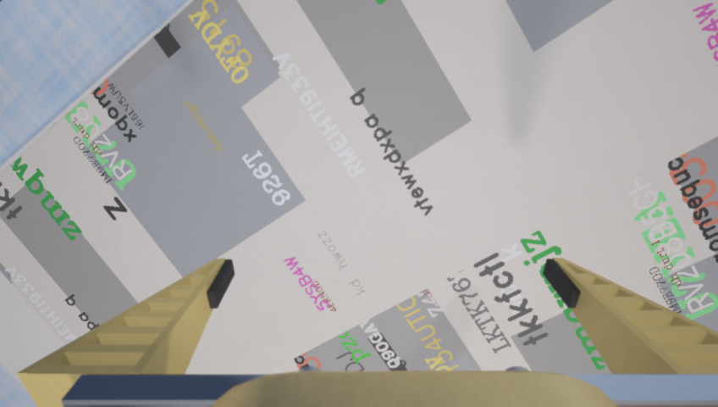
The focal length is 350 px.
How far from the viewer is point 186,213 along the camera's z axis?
143 millimetres

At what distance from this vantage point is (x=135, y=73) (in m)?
0.131

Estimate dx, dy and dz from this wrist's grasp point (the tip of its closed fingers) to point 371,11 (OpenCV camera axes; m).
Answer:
(-0.005, -0.082, 0.008)

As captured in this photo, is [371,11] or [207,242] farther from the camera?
[207,242]

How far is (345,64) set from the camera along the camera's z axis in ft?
0.398

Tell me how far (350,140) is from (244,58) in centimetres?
4.7

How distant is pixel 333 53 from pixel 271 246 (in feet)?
0.250

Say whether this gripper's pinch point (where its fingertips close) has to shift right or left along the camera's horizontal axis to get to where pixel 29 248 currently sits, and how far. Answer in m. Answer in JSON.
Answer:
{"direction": "left", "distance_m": 0.155}

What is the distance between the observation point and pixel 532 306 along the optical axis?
0.135 meters

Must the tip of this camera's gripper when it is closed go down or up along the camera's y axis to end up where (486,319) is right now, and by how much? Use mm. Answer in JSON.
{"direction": "down", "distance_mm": 26}

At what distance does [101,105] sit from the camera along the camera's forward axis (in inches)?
5.34

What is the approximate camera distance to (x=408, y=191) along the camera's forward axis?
130 millimetres

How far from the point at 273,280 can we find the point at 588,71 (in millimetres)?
135

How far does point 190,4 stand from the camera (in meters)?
0.123

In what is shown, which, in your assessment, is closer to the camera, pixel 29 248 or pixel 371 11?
pixel 371 11

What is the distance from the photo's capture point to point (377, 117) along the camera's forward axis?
125 millimetres

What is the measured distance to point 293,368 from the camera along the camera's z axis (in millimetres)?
155

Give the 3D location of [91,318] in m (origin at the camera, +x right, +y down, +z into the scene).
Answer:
(-0.122, 0.052, 0.162)

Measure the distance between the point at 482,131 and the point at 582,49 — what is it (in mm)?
38

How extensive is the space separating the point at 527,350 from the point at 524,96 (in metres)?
0.097

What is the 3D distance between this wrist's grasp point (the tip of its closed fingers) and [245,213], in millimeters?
64

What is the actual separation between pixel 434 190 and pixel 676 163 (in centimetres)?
7.9

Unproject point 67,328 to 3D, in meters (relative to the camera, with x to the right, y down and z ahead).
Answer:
(-0.136, 0.058, 0.165)

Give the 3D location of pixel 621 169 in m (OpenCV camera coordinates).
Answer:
(0.089, -0.012, 0.119)
